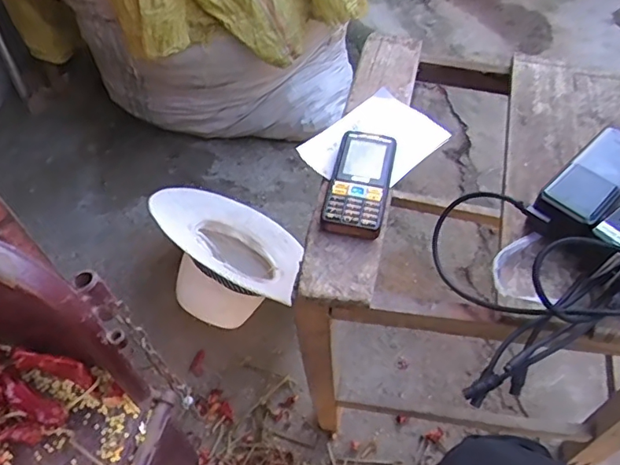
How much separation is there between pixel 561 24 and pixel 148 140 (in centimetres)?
95.6

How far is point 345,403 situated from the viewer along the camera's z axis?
0.70 m

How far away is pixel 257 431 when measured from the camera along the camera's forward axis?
81.9cm

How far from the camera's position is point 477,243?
3.293ft

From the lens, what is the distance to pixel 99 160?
1.19m

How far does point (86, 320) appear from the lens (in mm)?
354

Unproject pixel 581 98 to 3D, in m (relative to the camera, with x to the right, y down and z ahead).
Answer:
(0.294, -0.145, 0.574)

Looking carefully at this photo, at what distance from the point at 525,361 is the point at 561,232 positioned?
0.13 meters

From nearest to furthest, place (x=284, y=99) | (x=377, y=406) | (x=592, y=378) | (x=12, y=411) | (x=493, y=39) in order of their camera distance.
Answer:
(x=12, y=411) < (x=377, y=406) < (x=592, y=378) < (x=284, y=99) < (x=493, y=39)

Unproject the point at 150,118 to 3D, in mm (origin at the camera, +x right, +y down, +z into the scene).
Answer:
(-346, -247, 1150)

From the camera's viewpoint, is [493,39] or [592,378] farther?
[493,39]

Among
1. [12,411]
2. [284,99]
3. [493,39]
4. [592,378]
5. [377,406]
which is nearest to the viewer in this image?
[12,411]

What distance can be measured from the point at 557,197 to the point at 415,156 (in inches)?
7.51

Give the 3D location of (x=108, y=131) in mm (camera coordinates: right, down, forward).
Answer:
(-470, -235, 1232)

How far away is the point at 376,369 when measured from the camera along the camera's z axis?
869 mm

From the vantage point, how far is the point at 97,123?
1244 millimetres

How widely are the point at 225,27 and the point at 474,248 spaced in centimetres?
59.9

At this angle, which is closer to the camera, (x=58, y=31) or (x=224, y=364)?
(x=224, y=364)

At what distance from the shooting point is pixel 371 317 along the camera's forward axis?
48.8 centimetres

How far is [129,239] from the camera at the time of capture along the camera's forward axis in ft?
3.42

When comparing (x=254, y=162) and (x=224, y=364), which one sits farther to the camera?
(x=254, y=162)

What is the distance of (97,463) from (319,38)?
0.85 m

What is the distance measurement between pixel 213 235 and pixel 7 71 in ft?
2.35
